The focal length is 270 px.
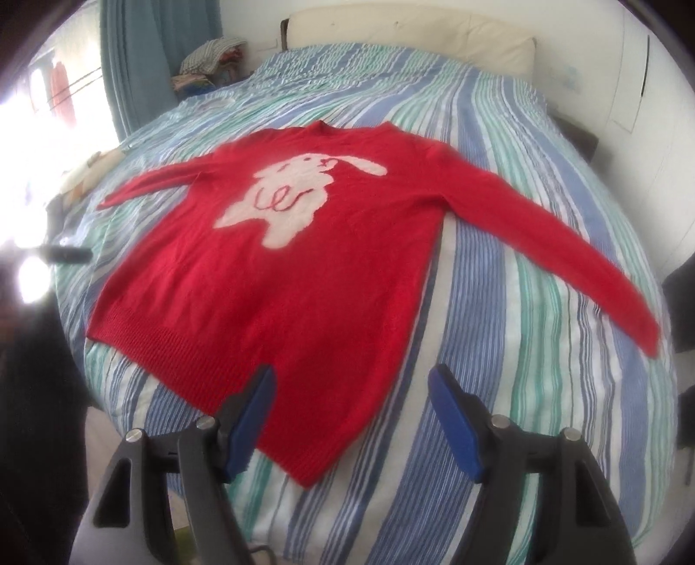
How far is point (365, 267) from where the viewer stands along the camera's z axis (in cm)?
22.7

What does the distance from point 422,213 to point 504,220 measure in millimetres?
102

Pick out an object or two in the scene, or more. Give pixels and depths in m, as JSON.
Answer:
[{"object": "pale animal motif", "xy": [296, 196], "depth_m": 0.298}, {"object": "red sweater", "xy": [278, 278], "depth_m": 0.223}]

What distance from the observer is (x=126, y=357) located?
0.184 metres

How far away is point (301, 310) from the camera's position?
20.6cm

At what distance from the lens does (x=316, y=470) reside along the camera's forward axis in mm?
148

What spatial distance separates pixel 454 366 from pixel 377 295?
0.081 metres

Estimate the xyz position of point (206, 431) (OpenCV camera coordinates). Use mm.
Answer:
(-44, 41, 67)

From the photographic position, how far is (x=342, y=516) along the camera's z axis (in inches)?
5.28

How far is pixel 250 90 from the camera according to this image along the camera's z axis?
0.935 metres

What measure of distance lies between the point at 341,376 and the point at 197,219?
0.264 meters

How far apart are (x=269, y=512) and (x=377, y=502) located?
0.255 ft

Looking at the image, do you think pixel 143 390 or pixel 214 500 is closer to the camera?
pixel 214 500

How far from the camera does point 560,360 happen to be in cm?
17.3

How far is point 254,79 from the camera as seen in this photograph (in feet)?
3.777

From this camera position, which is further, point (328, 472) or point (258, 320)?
point (258, 320)

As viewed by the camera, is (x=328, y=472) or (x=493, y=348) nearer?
(x=328, y=472)

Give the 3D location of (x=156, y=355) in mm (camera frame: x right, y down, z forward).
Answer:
(-169, 50, 185)
